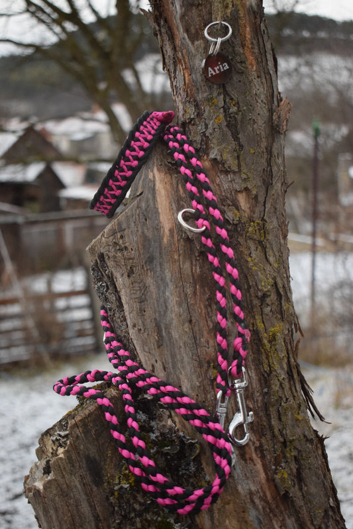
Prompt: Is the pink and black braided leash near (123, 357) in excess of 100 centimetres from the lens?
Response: No

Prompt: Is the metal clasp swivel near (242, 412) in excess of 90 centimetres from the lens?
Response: No

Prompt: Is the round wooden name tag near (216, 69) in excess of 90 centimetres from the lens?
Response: No

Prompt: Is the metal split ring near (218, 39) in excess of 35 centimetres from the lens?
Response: Yes

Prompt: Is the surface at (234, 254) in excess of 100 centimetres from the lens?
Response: No

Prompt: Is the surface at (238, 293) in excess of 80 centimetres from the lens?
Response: No

